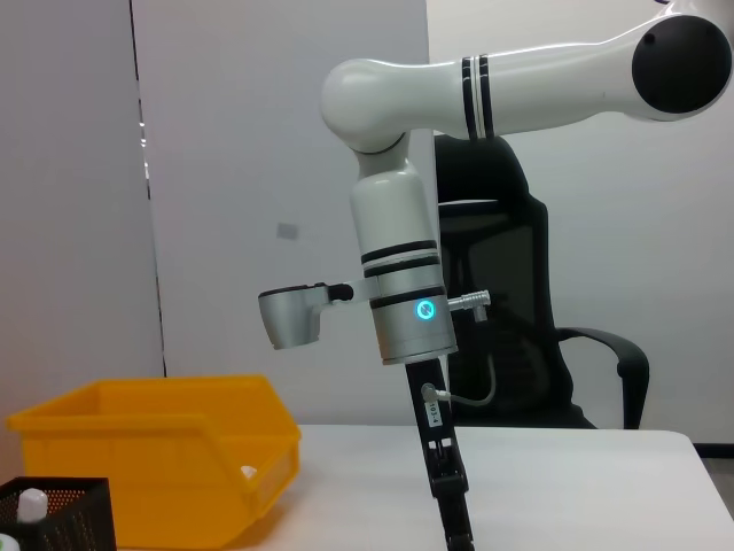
Question: Do you think the point at <21, 527> or the point at <680, 161> is closer to the camera? Use a full sentence.
Answer: Between the point at <21, 527> and the point at <680, 161>, the one more in the foreground is the point at <21, 527>.

Question: Do you think the point at <504, 239> or the point at <256, 424> is closer to the camera? Use a full sentence.
Answer: Between the point at <504, 239> and the point at <256, 424>, the one more in the foreground is the point at <256, 424>.

Question: Do you think the point at <161, 513> or the point at <489, 30> is closer to the camera? Use a full sentence.
Answer: Between the point at <161, 513> and the point at <489, 30>, the one more in the foreground is the point at <161, 513>.

Question: How far away from the viewer does the point at <330, 521> sit? Use a full sentence.
Answer: From the viewpoint of this photo, the point at <330, 521> is 62.8 centimetres away.

Question: Straight-line distance, the point at <21, 527> to the point at <256, 424>? Reply in plain English.
Answer: Straight-line distance, the point at <21, 527> to the point at <256, 424>: 30.7 centimetres.

Question: how far away is the point at <161, 513> from the point at <489, 30>
Use a full sentence.
Answer: The straight-line distance between the point at <489, 30> and the point at <161, 513> is 225.9 centimetres.

